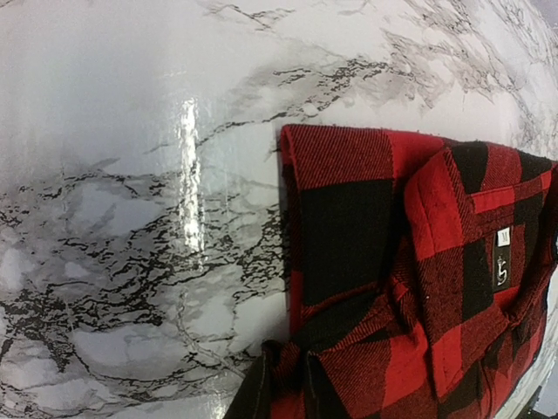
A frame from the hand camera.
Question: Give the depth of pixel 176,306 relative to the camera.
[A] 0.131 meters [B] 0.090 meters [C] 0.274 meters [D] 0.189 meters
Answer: B

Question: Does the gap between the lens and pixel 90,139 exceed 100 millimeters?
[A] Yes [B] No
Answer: B

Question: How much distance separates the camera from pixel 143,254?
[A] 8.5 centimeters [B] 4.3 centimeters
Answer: A

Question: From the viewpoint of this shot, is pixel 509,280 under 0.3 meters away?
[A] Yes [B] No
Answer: A

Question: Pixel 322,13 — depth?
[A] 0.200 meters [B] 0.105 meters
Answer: B

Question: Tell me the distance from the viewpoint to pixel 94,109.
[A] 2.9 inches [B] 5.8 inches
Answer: A

